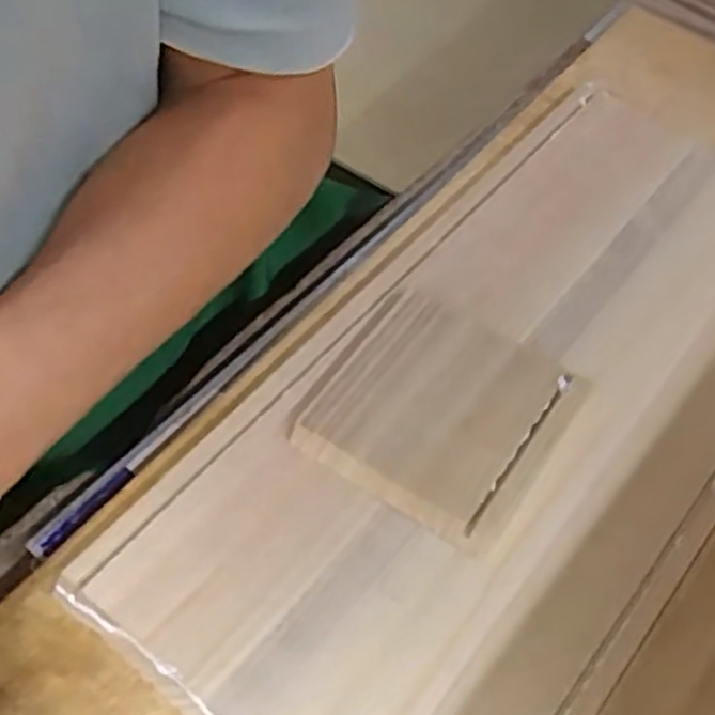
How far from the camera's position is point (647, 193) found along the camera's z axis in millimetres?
411

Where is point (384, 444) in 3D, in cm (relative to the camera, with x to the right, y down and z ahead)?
(1.2, 3.7, 32.4)

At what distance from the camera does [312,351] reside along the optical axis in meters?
0.366

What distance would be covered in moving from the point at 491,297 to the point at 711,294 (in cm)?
11.2

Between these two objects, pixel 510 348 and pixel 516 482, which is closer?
pixel 516 482

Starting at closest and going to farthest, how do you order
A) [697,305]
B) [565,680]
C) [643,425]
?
[565,680] → [643,425] → [697,305]

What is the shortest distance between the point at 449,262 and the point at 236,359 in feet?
0.370

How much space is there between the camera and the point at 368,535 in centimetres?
30.8

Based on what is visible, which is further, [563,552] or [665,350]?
[665,350]

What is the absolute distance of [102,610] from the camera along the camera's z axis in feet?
0.980

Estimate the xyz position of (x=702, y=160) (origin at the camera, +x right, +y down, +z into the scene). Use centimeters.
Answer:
(19.1, -10.8, 42.4)

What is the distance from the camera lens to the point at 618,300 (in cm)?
37.4

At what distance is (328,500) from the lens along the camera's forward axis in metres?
0.317

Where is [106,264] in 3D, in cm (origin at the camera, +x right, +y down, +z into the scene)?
(-9.2, -3.3, 30.4)

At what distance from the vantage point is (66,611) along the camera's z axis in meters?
0.306

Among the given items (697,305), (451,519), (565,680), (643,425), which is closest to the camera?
(565,680)

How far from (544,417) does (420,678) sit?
11.9 cm

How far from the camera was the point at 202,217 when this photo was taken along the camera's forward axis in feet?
1.032

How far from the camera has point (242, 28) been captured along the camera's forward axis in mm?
305

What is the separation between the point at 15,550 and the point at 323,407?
0.467 ft

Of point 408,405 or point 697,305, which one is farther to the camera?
point 697,305

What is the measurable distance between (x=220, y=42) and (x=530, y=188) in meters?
0.179

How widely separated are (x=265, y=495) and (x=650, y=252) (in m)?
0.228
